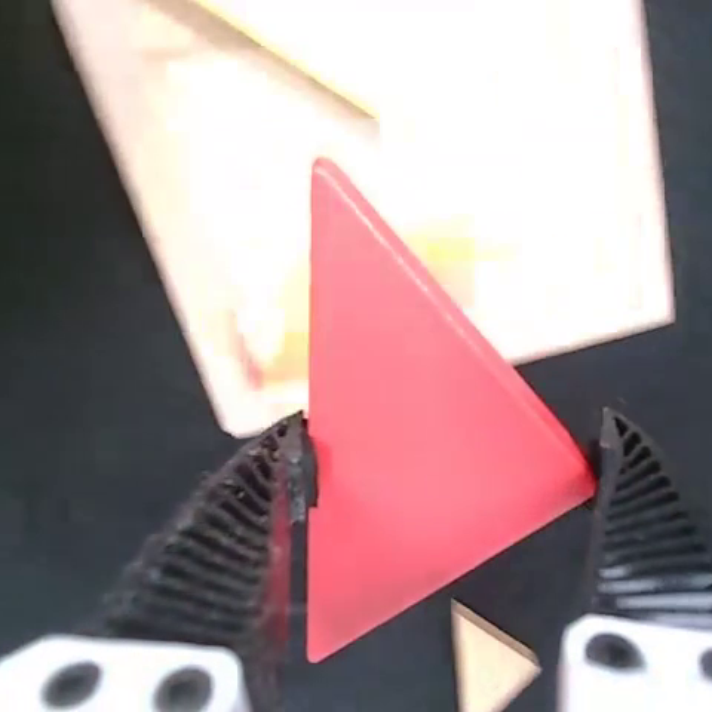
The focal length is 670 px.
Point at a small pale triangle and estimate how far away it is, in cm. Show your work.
Location: (487, 671)
Edges: (455, 657), (533, 651)
Span in pixels = √((533 − 455)² + (657 − 651)²) = 78 px
Physical span ≈ 2.5 cm
Depth = focal length × physical span / span in pixels = 670 × 2.5 / 78 = 21.5 cm
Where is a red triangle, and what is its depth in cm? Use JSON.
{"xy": [413, 430], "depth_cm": 12.5}
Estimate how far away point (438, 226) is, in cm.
16.9
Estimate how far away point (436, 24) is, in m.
0.154
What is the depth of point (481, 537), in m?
0.132
